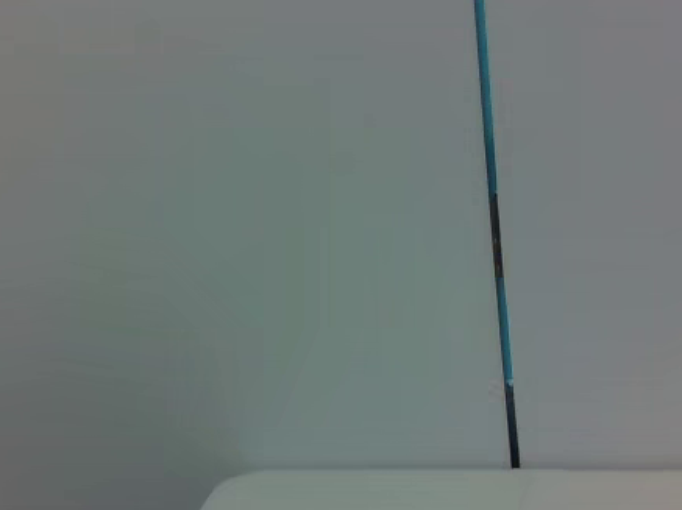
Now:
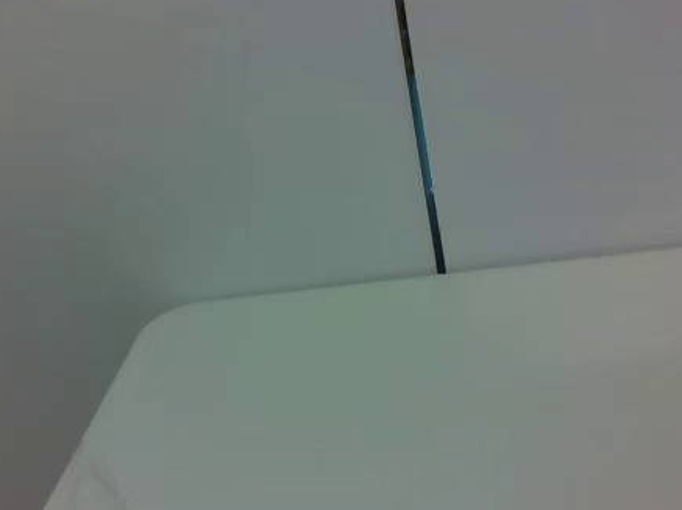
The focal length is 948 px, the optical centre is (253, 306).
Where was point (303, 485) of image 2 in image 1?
out of view
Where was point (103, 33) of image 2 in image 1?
[207, 213]
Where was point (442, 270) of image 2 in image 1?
[516, 464]
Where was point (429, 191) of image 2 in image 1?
[509, 383]
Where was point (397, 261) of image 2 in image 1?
[470, 450]
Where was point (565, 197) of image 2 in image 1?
[644, 405]
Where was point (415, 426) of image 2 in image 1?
out of view
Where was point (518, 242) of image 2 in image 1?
[595, 444]
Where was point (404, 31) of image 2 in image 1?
[493, 236]
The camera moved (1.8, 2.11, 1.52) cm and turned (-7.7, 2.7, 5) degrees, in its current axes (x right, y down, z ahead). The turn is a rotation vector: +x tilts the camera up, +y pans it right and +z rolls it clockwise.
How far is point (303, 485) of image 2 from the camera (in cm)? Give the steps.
Same point in image 1: out of view, so can't triangulate
Depth by eye ≈ 35.7 cm
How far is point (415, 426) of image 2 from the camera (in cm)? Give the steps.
Same point in image 1: out of view, so can't triangulate
Depth by eye ≈ 37.3 cm
